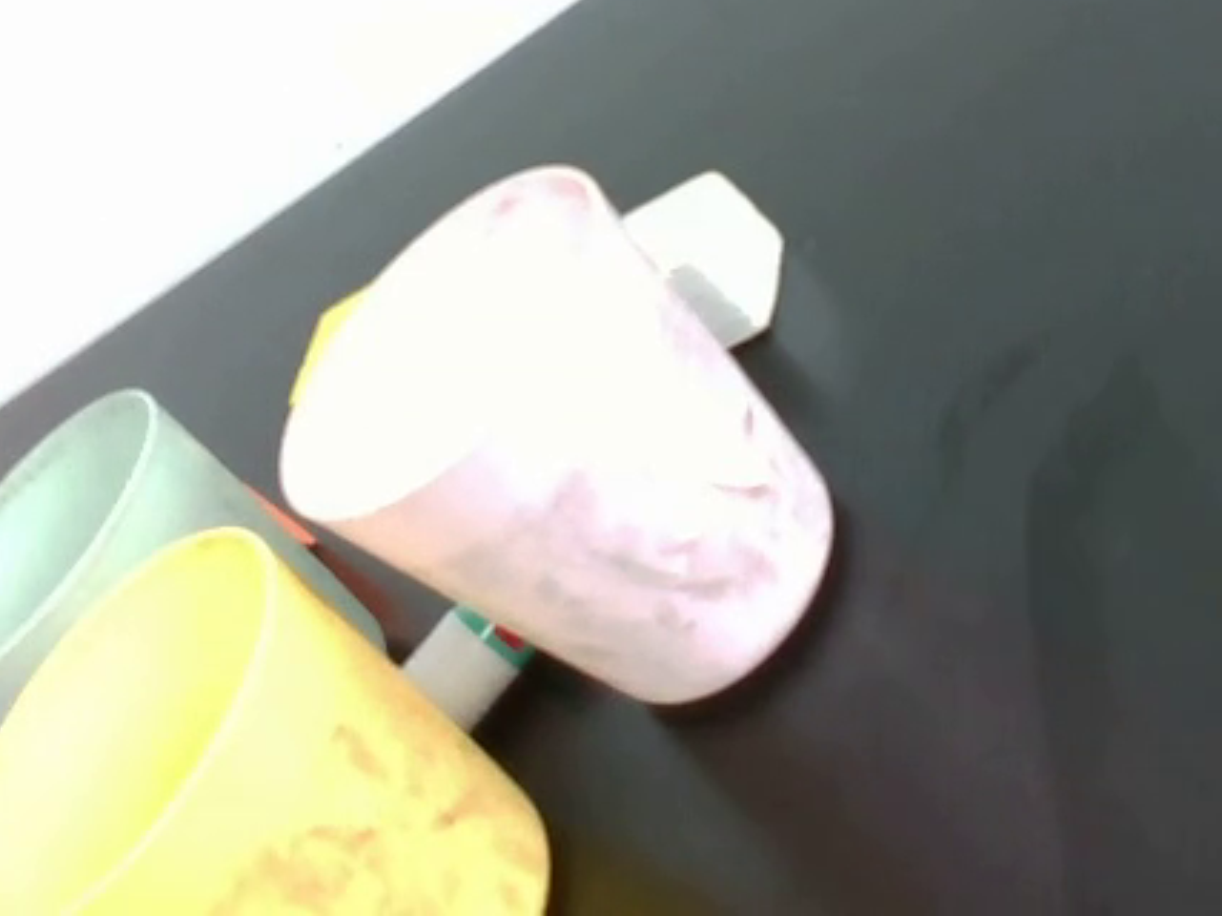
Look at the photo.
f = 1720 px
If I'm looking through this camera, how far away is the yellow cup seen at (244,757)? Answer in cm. 22.7 centimetres
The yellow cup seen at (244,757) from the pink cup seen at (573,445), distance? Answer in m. 0.059 metres
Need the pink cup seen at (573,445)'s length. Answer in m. 0.090 metres
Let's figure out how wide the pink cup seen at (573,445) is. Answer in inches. 2.3 inches
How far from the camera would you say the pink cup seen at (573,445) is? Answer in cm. 24.3 centimetres
